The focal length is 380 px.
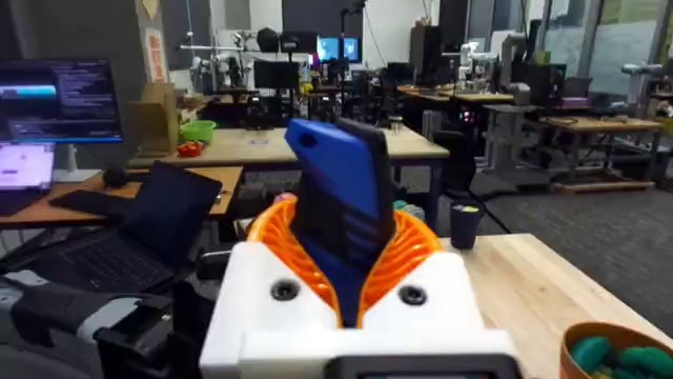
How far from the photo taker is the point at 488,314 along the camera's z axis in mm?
687
